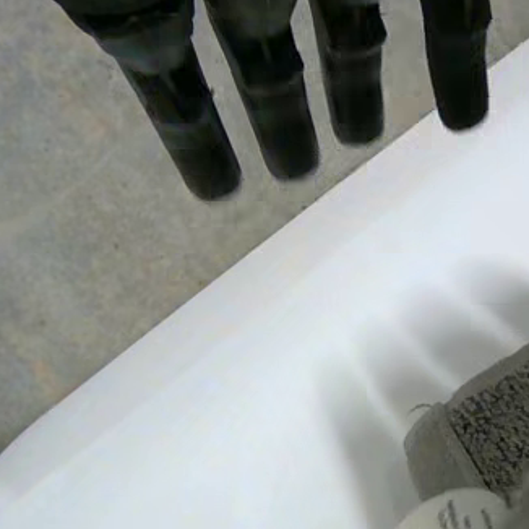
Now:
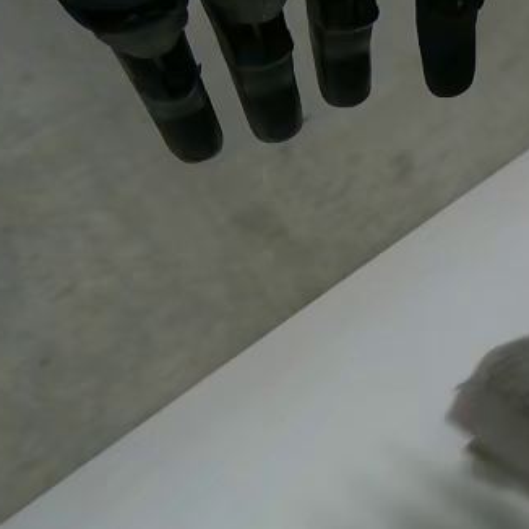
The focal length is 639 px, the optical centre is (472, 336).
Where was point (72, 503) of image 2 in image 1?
[295, 248]
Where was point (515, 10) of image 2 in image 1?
out of view
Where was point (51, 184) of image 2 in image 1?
out of view
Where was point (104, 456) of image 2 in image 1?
[315, 207]
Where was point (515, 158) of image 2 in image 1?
out of view
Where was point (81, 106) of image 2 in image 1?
out of view
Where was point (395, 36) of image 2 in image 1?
out of view
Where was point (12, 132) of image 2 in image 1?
out of view
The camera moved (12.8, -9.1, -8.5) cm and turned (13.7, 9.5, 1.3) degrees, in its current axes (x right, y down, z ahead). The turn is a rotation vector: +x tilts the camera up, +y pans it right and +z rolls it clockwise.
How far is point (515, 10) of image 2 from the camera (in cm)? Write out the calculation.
In image 1: out of view, so can't triangulate
Estimated depth ≈ 80.9 cm
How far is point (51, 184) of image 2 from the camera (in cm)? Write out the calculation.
In image 1: out of view, so can't triangulate
Estimated depth ≈ 56.6 cm
